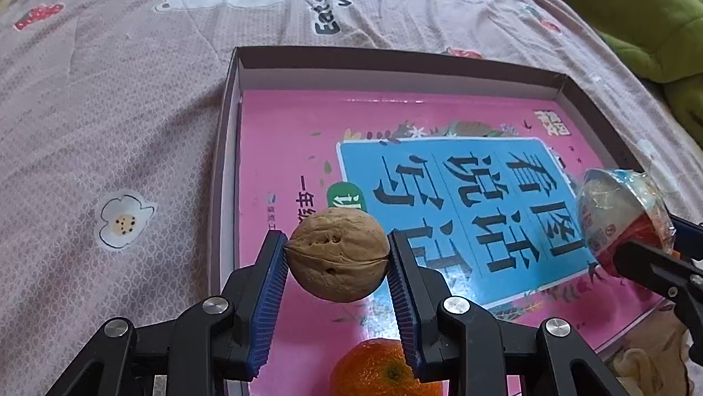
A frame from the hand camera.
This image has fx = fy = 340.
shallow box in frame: Yes.
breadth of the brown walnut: 1.3 in.
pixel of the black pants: No black pants in view.
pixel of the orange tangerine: (382, 388)
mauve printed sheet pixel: (70, 116)
